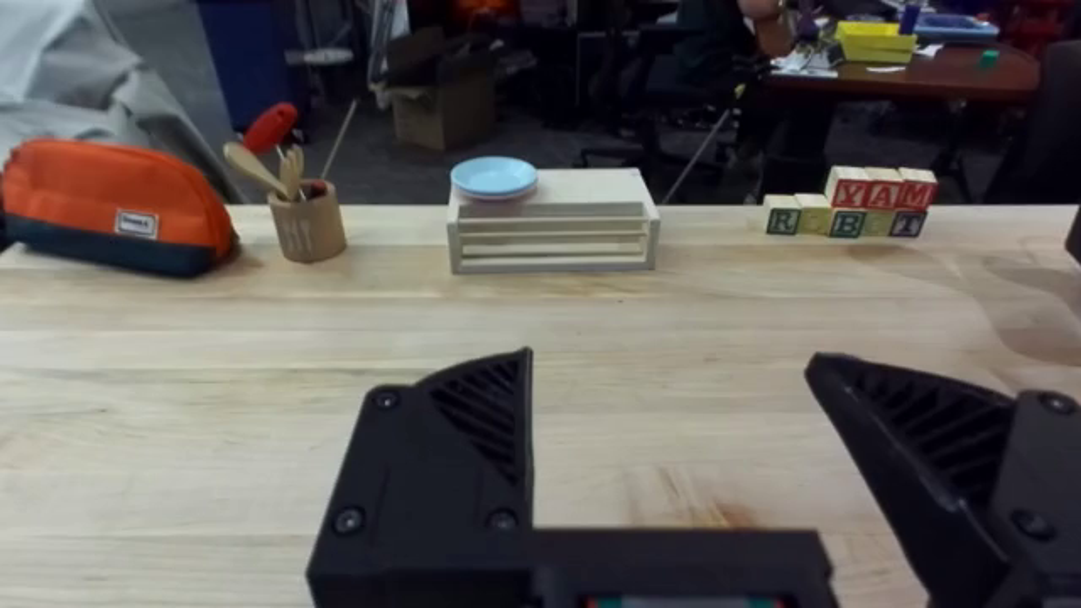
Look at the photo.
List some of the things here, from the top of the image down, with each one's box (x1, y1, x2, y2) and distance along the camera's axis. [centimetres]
yellow plastic bin: [836, 22, 917, 64], 155.6 cm
black office chair: [578, 24, 740, 182], 241.6 cm
cardboard box: [385, 27, 495, 150], 312.8 cm
black office chair: [985, 41, 1081, 204], 140.1 cm
red spatula: [242, 103, 297, 154], 57.0 cm
orange pencil case: [2, 138, 236, 277], 53.6 cm
wooden spoon: [223, 142, 291, 199], 53.6 cm
light blue plate: [451, 157, 537, 196], 57.2 cm
wooden letter block: [824, 166, 870, 208], 58.6 cm
wooden letter block: [897, 167, 937, 211], 58.2 cm
wooden letter block: [865, 167, 904, 209], 58.2 cm
white wooden crate: [448, 169, 660, 274], 53.8 cm
wooden utensil cup: [269, 181, 346, 263], 55.5 cm
wooden letter block: [794, 194, 831, 235], 60.0 cm
wooden letter block: [765, 194, 801, 235], 60.3 cm
wooden letter block: [829, 209, 865, 238], 60.4 cm
wooden letter block: [861, 209, 895, 236], 60.4 cm
wooden letter block: [890, 211, 927, 238], 60.3 cm

